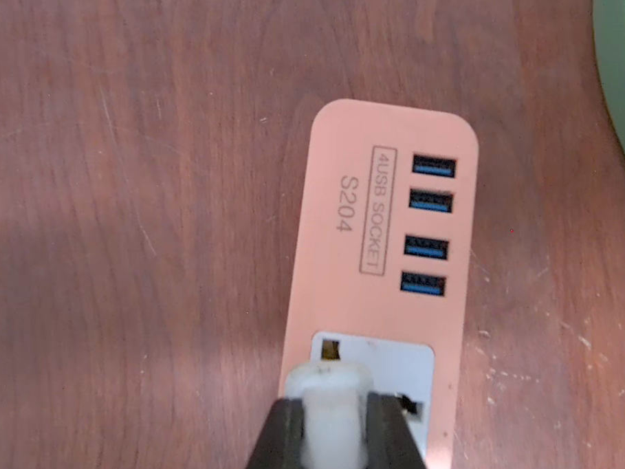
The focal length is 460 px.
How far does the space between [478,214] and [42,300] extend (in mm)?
156

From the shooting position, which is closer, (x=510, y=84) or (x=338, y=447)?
(x=338, y=447)

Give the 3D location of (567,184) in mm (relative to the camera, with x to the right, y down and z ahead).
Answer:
(93, -17, 163)

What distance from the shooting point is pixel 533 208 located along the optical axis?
16.3 centimetres

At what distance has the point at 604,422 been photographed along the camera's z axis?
0.16 m

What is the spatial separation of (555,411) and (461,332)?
41mm

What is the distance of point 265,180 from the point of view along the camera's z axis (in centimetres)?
16.9

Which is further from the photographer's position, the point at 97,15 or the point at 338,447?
the point at 97,15

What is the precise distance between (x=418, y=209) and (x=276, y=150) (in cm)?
5.6

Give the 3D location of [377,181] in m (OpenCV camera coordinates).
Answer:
(0.024, -0.019, 0.166)

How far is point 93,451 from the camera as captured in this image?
0.17m

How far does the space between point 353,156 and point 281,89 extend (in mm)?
36

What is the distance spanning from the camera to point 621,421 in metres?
0.16

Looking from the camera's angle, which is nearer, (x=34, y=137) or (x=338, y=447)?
(x=338, y=447)

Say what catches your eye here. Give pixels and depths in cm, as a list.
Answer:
- plug (326, 382): 9.3 cm
- USB ports (426, 247): 16.5 cm

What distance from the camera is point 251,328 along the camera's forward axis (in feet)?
0.56

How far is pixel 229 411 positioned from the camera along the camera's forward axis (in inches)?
6.67

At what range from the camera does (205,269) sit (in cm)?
17.0
